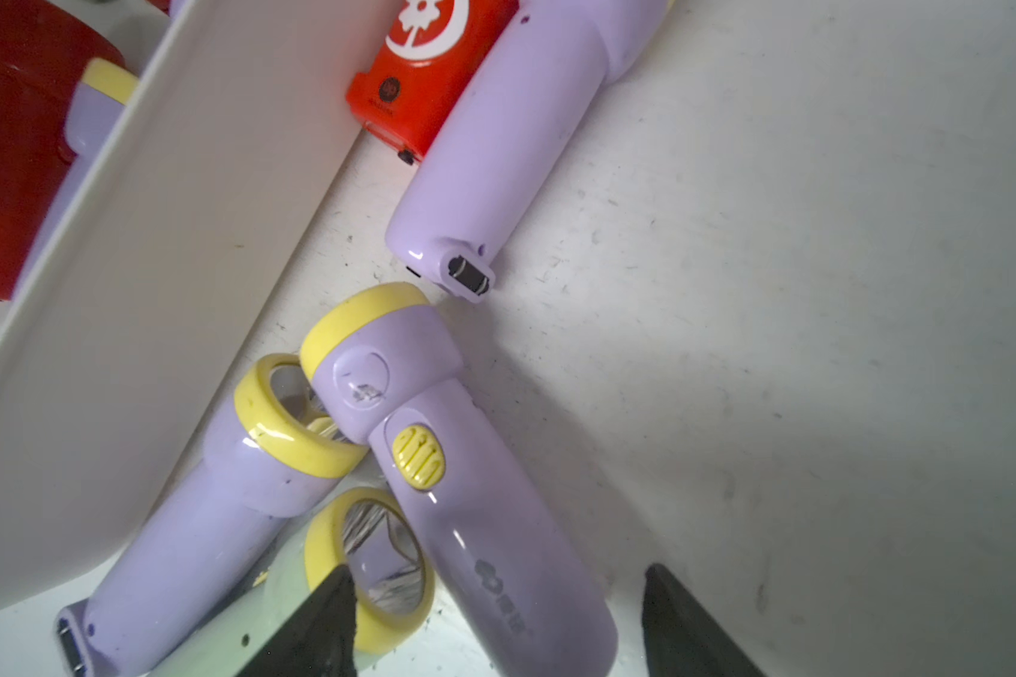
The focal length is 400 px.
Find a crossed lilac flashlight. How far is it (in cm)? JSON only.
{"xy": [426, 474], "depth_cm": 11.1}
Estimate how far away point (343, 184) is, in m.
0.17
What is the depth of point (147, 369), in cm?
13.1
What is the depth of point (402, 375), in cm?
11.4
